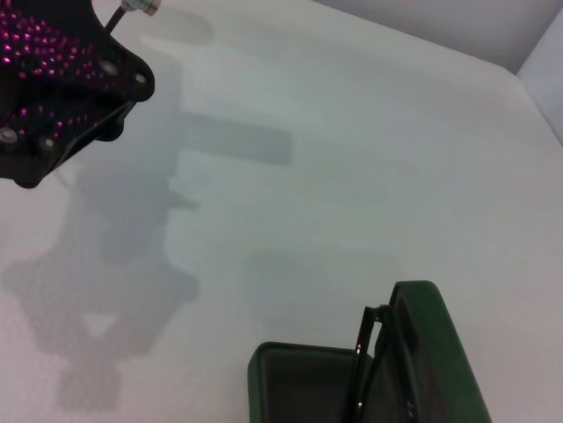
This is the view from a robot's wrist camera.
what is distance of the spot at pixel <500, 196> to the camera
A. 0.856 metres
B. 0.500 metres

B

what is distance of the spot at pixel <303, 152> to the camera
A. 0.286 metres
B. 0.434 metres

B

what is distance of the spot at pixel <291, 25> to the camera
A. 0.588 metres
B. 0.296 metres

A

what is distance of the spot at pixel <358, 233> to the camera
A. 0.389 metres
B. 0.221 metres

A

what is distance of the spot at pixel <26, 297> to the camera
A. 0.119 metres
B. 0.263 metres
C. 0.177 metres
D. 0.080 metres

B

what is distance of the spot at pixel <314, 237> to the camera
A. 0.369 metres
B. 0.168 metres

A

